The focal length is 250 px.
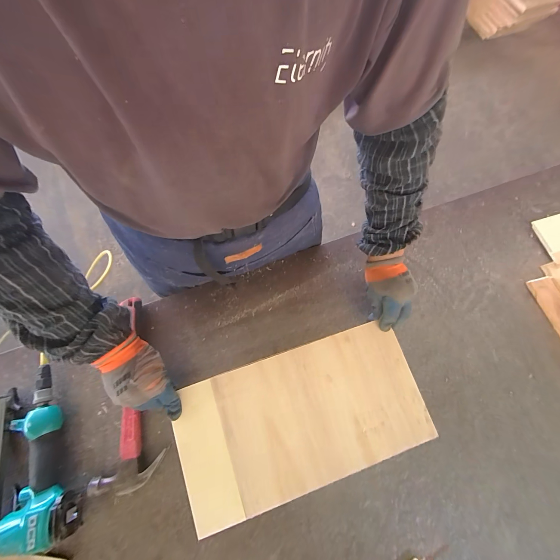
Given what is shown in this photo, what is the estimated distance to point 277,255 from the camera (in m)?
0.50

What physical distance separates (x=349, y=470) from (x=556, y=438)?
39.5 cm

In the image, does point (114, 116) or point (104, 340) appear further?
point (104, 340)

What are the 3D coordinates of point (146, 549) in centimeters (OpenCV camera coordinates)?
(-21.9, 44.4, 41.9)

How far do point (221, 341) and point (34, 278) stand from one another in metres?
0.30

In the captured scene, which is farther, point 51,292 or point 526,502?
point 526,502

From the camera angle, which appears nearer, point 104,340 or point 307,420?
point 104,340

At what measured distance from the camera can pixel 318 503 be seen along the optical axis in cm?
44.3

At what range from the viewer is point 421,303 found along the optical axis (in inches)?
21.75

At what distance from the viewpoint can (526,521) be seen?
0.45 m

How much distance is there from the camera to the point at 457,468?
460mm

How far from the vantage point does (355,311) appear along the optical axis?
543 millimetres

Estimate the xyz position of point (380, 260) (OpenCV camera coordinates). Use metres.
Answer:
(0.187, -0.037, 0.475)

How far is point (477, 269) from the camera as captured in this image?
1.891ft

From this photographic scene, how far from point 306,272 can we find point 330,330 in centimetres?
13.5

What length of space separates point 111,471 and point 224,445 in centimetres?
20.2

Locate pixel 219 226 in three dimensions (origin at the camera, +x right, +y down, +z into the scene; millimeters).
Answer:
(-73, -64, 307)

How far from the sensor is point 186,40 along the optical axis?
0.16 m

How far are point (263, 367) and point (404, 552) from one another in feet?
1.26

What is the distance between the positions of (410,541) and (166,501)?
1.375 ft

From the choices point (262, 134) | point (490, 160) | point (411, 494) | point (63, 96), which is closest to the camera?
point (63, 96)

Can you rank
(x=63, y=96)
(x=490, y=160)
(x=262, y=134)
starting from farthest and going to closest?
1. (x=490, y=160)
2. (x=262, y=134)
3. (x=63, y=96)

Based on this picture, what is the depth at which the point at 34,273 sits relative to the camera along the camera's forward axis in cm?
29.9
